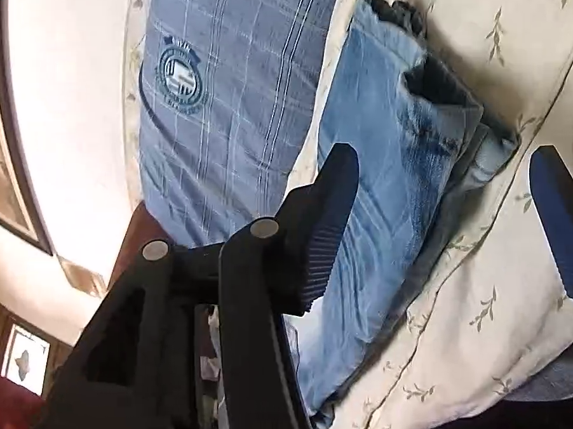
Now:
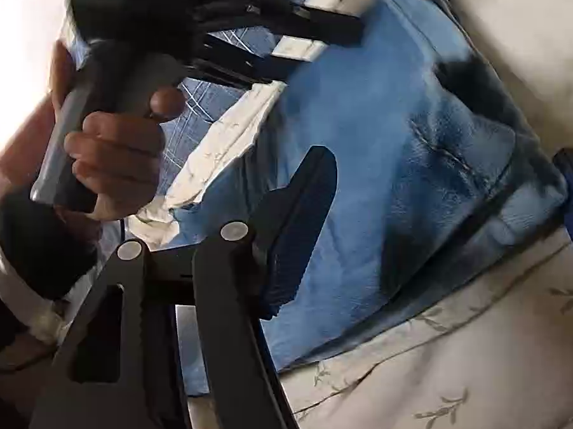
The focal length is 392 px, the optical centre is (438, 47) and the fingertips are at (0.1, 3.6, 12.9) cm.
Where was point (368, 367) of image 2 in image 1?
[433, 298]
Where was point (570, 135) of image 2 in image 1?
[499, 86]
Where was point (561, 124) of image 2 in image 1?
[491, 81]
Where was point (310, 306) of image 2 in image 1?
[380, 270]
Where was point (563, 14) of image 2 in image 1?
out of view
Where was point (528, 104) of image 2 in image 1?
[469, 76]
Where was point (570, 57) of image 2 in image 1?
[487, 28]
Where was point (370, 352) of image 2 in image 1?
[431, 287]
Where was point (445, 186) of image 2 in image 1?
[432, 153]
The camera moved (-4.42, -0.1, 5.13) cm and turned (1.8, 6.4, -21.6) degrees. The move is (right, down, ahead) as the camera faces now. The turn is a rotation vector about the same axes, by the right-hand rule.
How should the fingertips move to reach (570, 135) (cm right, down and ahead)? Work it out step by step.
Same point in image 1: (499, 86)
Lens distortion: small
Without the rotation = (499, 86) rotated by (-1.8, -6.4, 21.6) degrees = (435, 109)
Shift in x = 435 − 570 = -135 px
Pixels from centre = 435 − 438 = -3 px
Depth = (focal length × move right − pixels from centre × move ahead) / shift = (392 × (-4.42) − (-3) × 5.13) / (-135) = (-1732.64 − (-15.39)) / (-135) = -1717.25 / (-135) = 12.7 cm
Right of the camera ≈ 4.5 cm
Down from the camera ≈ 3.0 cm
Offset = (right, down, depth) − fingertips = (4.5, 3.0, 12.7) − (0.1, 3.6, 12.9) = (4.4, -0.6, -0.2) cm
Between the fingers? maybe
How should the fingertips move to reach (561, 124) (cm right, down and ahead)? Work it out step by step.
Same point in image 1: (491, 81)
Lens distortion: small
Without the rotation = (491, 81) rotated by (-1.8, -6.4, 21.6) degrees = (430, 102)
Shift in x = 430 − 561 = -131 px
Pixels from centre = 430 − 438 = -8 px
Depth = (focal length × move right − pixels from centre × move ahead) / shift = (392 × (-4.42) − (-8) × 5.13) / (-131) = (-1732.64 − (-41.04)) / (-131) = -1691.6 / (-131) = 12.9 cm
Right of the camera ≈ 4.2 cm
Down from the camera ≈ 2.7 cm
Offset = (right, down, depth) − fingertips = (4.2, 2.7, 12.9) − (0.1, 3.6, 12.9) = (4.1, -0.9, 0.0) cm
Between the fingers? maybe
